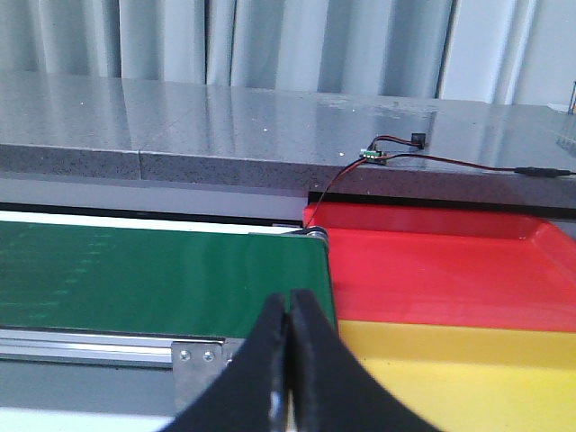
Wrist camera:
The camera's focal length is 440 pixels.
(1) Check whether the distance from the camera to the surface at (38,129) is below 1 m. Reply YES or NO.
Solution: YES
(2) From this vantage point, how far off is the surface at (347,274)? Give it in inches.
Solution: The depth is 19.4 in.
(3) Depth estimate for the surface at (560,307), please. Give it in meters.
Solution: The surface at (560,307) sits about 0.460 m away.
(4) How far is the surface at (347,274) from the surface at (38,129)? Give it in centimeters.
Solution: Around 48.3 cm, point to point.
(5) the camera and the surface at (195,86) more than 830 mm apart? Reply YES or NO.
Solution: YES
